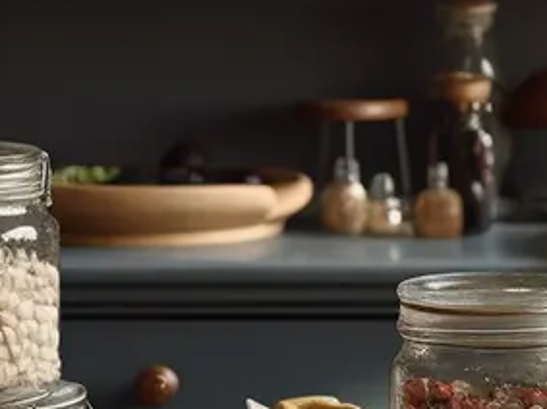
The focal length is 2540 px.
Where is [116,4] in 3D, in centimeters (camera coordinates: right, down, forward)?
(-24, -30, 394)

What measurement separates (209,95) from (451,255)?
2.07ft

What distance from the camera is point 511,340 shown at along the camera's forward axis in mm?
1896

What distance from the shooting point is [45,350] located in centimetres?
232

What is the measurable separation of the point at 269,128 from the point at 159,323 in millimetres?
615

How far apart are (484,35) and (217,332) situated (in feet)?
2.27

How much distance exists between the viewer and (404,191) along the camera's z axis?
3.89m

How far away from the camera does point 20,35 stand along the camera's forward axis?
13.0 feet

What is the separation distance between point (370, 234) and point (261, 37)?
1.39 ft

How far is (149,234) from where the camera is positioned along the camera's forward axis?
3.52m

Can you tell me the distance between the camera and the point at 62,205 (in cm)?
353

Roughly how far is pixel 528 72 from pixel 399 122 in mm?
212

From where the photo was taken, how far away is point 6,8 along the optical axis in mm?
3963

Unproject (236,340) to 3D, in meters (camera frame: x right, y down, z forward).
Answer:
(-0.05, 0.18, 3.37)

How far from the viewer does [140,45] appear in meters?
3.94

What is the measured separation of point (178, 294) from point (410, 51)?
712 millimetres

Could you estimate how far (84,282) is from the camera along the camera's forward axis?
3.38 meters

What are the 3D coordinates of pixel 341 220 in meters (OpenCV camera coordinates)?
(0.10, 0.02, 3.66)
